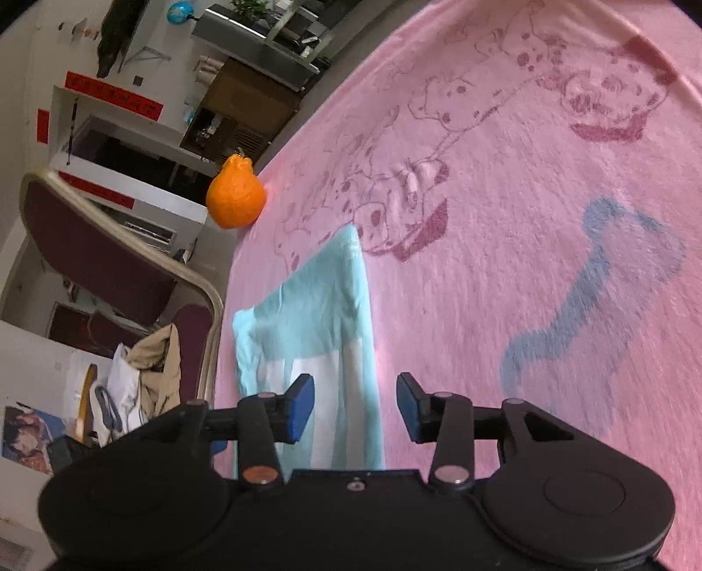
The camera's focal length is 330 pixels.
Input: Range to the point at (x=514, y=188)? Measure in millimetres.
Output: Roughly 158 mm from the viewpoint.
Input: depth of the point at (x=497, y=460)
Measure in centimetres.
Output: Around 12.4 cm.
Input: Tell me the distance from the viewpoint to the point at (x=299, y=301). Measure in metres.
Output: Its depth is about 0.285 m.
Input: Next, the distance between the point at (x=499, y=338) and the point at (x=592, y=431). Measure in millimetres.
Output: Looks like 63 mm.
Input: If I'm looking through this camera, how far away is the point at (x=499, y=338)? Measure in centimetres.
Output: I'd say 14.4 cm.
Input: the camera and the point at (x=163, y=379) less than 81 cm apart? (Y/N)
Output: Y
